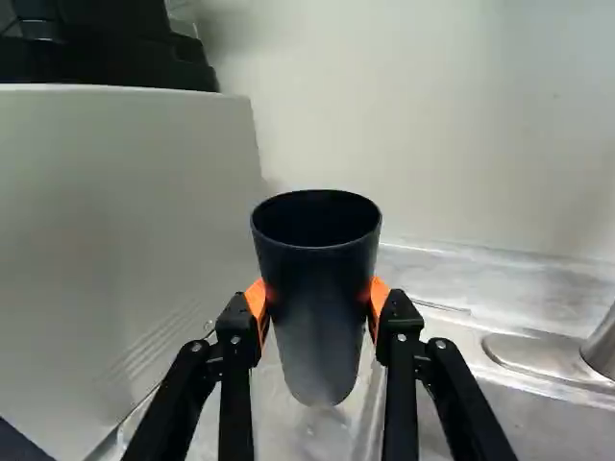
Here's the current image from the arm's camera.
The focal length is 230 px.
* **camera depth of the spot at pixel (135, 410) (millimetres):** 239
* **est. distance the spot at pixel (509, 171) to the spot at pixel (406, 438) (millimetres):** 359
* **measured depth of the spot at pixel (290, 185) (millimetres):** 445
* **farther from viewpoint the spot at pixel (509, 171) vs the spot at pixel (373, 324):** spot at pixel (509, 171)
* **sensor-to-spot at pixel (406, 438) distance (millimetres):** 81
* **the spot at pixel (87, 448) distance from viewpoint (millimetres):** 199
* **estimated depth of the spot at pixel (338, 438) (millimetres):** 226
